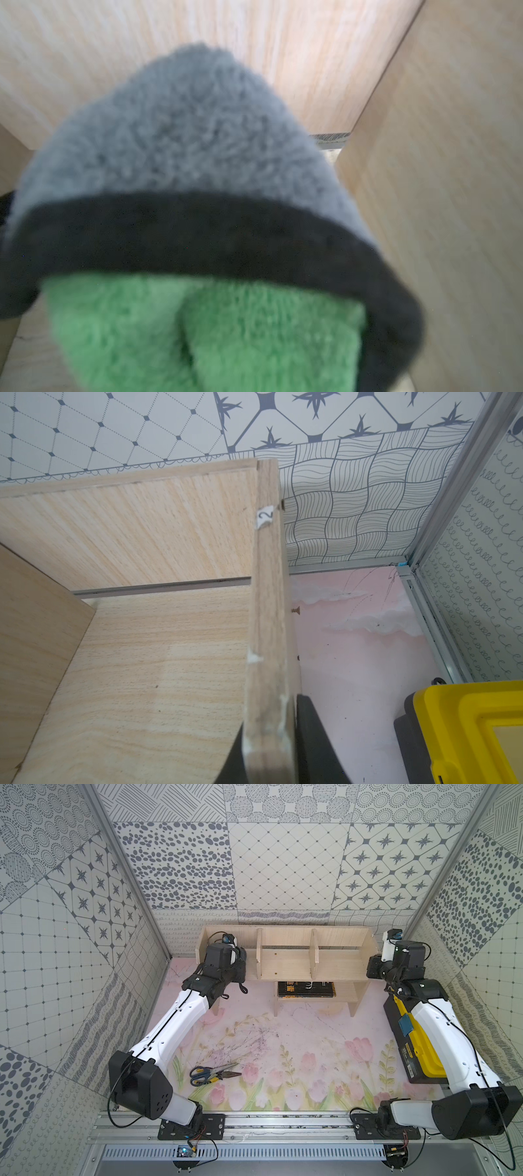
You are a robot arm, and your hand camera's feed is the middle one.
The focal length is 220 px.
The distance between the camera and the yellow-and-black toolbox at (511, 730) comes out to 0.179 meters.
By my estimate, the surface at (472, 527) is 0.358 meters from the camera.
Along the camera's viewing axis, the surface at (459, 627) is 0.411 meters out.
The surface at (384, 768) is at a depth of 0.312 meters.
The yellow-and-black toolbox at (511, 730) and the surface at (384, 768) are 0.190 meters apart.
